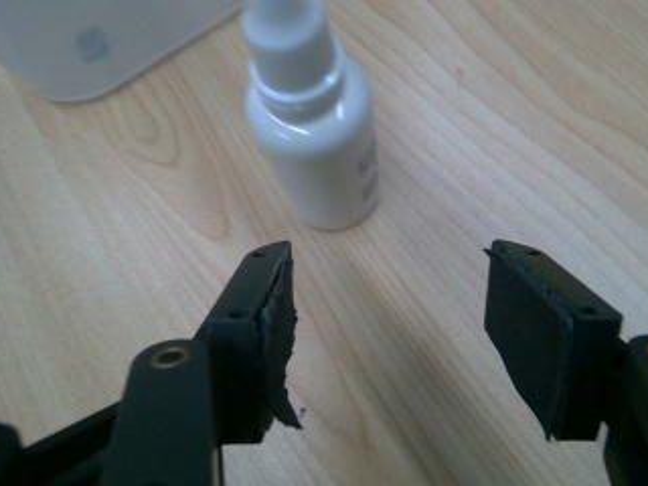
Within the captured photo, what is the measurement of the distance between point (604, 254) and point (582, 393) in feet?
0.26

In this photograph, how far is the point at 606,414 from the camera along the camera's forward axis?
0.07 meters

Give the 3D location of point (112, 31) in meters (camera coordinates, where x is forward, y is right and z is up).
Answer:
(0.161, -0.075, 0.075)

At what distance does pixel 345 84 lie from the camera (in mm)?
96

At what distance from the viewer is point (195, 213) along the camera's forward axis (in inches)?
6.08

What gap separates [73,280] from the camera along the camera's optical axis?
0.503ft

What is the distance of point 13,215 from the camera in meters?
0.17

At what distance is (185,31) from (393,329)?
0.14m

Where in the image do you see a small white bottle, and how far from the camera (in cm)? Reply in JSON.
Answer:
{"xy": [316, 114], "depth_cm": 9.4}

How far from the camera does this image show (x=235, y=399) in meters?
0.07

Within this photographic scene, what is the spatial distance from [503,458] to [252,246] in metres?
0.10

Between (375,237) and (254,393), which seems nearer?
(254,393)

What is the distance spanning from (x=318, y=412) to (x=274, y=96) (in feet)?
0.29

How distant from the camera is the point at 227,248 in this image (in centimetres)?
14.8

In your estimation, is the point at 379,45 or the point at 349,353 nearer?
the point at 349,353

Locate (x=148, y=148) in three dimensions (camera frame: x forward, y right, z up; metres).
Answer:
(0.166, -0.064, 0.035)

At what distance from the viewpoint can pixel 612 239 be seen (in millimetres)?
129

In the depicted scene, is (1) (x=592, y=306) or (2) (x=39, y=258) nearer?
(1) (x=592, y=306)
